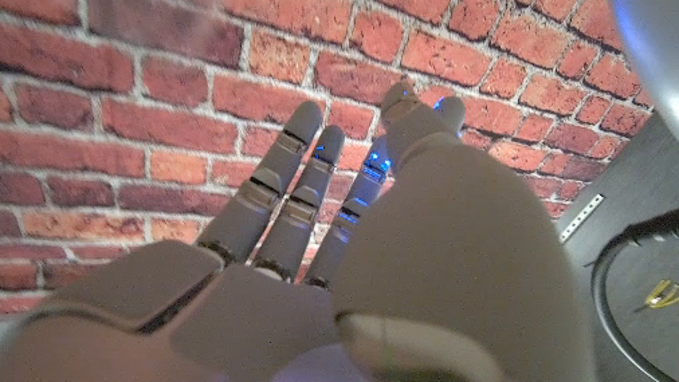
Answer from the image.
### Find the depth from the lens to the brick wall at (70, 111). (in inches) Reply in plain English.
Looks like 17.4 in.

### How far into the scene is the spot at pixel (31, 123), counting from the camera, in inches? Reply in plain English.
Roughly 17.2 in.

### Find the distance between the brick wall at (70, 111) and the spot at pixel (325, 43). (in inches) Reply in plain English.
Around 15.0 in.

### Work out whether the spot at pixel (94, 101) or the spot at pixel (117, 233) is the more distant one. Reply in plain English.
The spot at pixel (117, 233) is the more distant one.

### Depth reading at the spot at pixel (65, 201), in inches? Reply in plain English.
Looks like 20.0 in.

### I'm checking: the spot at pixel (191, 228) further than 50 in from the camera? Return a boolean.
False

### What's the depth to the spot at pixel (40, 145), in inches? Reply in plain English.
17.9 in, roughly.

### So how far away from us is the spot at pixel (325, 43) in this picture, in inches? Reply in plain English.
Estimated at 18.7 in.

